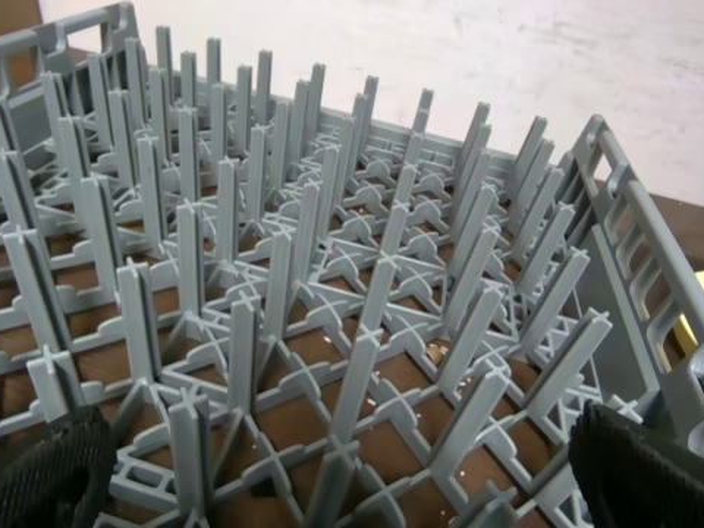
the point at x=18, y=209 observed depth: 10.4 inches
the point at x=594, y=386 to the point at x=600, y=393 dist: 0.4 inches
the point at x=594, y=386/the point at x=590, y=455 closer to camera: the point at x=590, y=455
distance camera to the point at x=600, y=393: 11.7 inches
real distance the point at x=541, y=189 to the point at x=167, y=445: 13.7 inches
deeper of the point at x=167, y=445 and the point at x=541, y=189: the point at x=541, y=189
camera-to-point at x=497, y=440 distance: 10.3 inches
